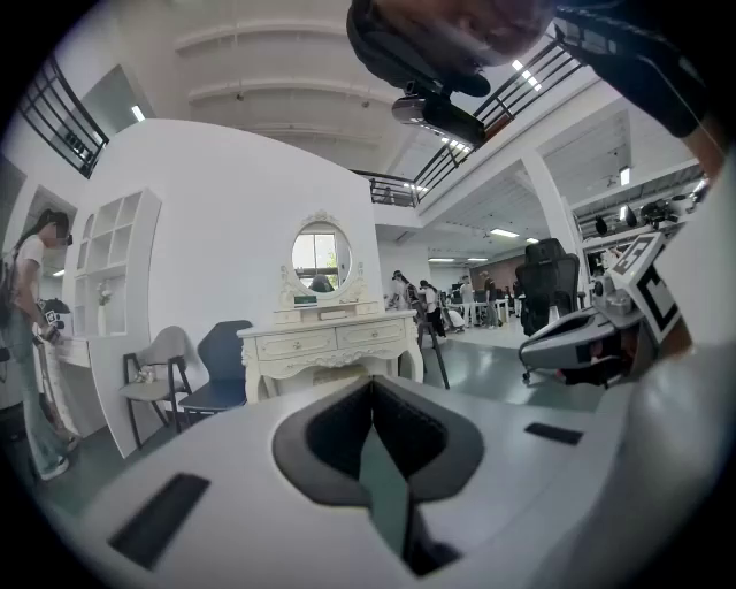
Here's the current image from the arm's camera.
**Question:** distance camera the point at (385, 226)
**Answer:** That's 280.8 centimetres.

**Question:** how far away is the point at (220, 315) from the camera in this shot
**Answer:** Roughly 83.9 centimetres.

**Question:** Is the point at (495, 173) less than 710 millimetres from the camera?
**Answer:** no

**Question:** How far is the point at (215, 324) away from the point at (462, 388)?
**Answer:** It's about 180.2 centimetres.

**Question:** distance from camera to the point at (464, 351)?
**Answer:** Roughly 218.8 centimetres from the viewpoint.

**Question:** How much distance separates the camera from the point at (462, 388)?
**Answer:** 119.8 centimetres.

